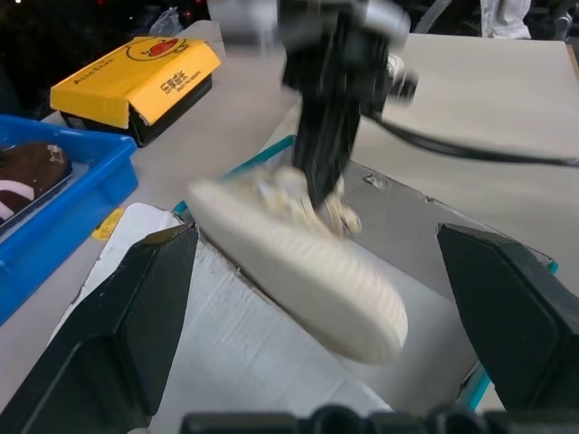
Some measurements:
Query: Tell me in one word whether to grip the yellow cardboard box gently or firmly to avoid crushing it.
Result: Gently
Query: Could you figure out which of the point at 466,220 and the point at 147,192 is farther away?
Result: the point at 147,192
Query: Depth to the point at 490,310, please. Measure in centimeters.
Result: approx. 7.6 cm
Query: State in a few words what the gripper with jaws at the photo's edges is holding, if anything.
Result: Nothing, its jaws look empty
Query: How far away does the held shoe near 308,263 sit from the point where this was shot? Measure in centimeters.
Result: approx. 16.4 cm
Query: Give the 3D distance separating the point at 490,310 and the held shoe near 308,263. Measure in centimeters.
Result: approx. 9.4 cm
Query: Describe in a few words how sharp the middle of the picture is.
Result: Blurred by motion
